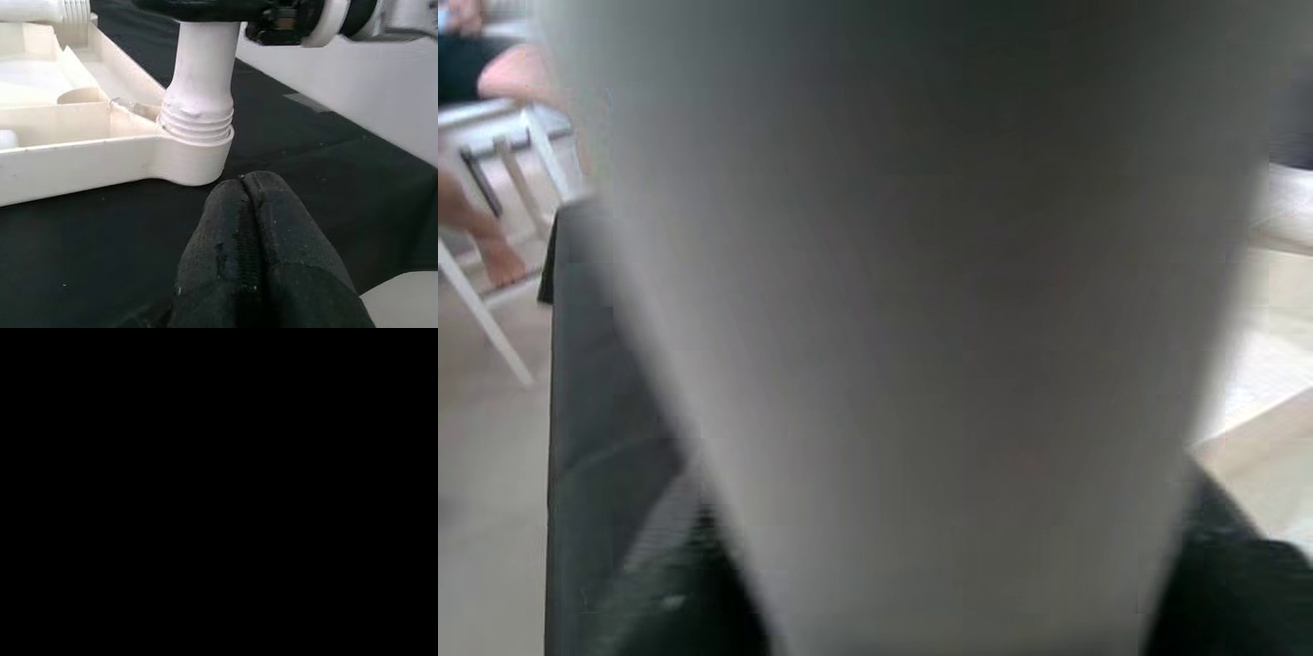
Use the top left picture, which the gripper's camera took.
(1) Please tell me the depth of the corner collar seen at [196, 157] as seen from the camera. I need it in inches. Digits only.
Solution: 9.6
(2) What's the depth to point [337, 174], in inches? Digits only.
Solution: 12.5
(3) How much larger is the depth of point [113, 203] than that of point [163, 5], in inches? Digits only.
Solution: 2.1
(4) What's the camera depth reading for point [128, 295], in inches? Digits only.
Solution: 7.1
